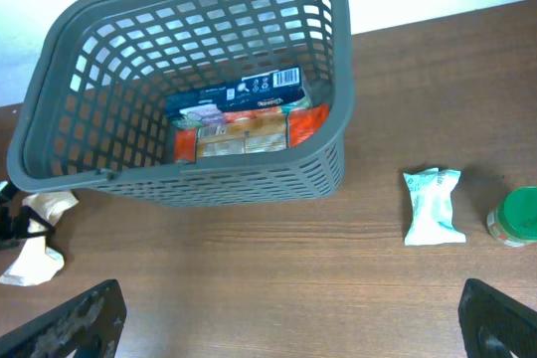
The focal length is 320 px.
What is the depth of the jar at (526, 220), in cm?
38.4
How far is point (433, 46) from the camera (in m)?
0.607
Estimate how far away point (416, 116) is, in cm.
57.0
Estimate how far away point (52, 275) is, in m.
0.660
